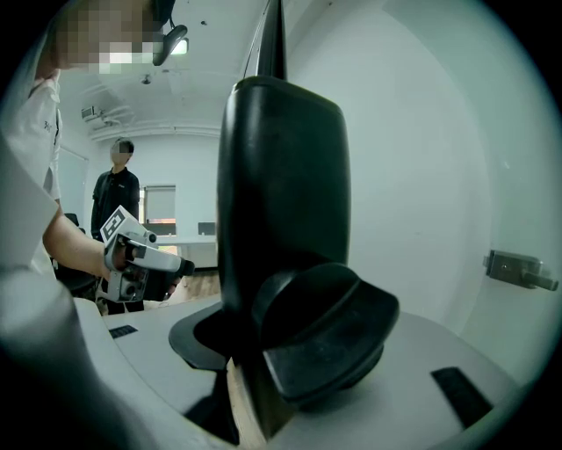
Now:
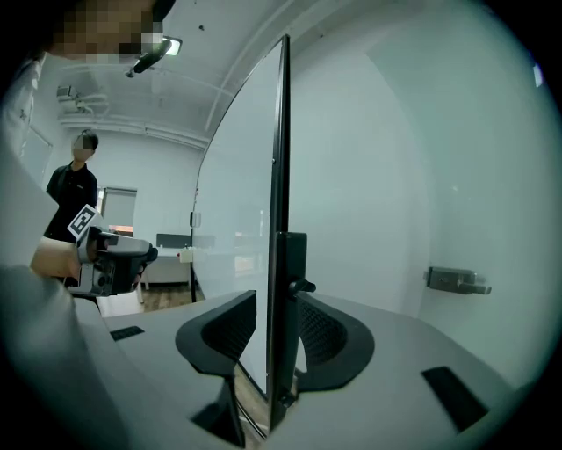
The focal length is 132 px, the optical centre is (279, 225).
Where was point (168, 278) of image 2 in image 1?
[210, 263]
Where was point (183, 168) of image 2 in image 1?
[217, 159]
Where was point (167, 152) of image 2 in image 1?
[198, 146]
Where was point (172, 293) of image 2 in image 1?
[214, 277]
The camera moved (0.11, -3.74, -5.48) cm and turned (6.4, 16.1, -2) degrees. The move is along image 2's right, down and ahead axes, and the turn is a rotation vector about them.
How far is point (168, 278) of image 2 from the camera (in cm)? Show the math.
In image 1: (210, 263)
Lens distortion: too large to triangulate
Estimated depth ≈ 207.8 cm
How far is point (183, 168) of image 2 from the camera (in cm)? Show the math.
In image 1: (217, 159)
Lens distortion: too large to triangulate
Estimated depth ≈ 227.3 cm
